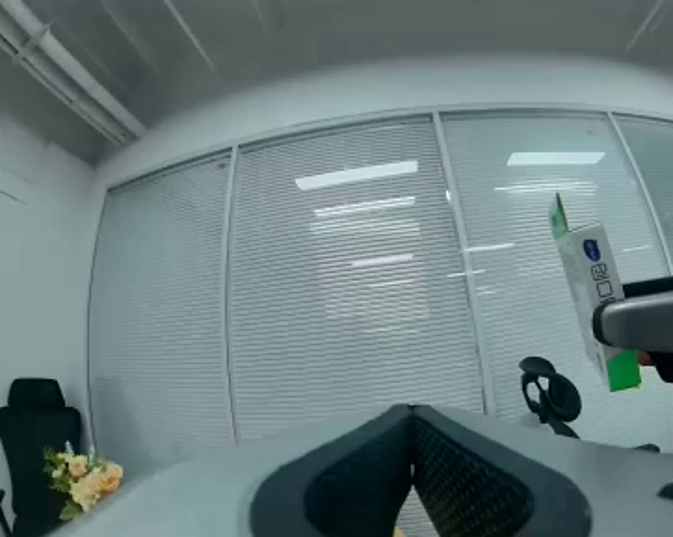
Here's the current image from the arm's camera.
Measure the spot at pixel [181, 164] to the spot at pixel [253, 374], straight line. In feet, please.
4.2 ft.

what depth is the spot at pixel [253, 374] at
In feet, please.
4.0 ft.

Tell me how far into the scene the spot at pixel [441, 422] sits, measured from the camera. In feet, please.
0.3 ft.

Does the spot at pixel [651, 127] fall at a range of less than 1.3 ft from the camera?
Nope.

Can you tell how far the spot at pixel [395, 222] is from the camera? In feet, please.
4.0 ft.

camera to the spot at pixel [181, 164] distance pls
In feet, please.
5.3 ft.

the camera and the spot at pixel [259, 145] more than 2.1 ft apart?
Yep.

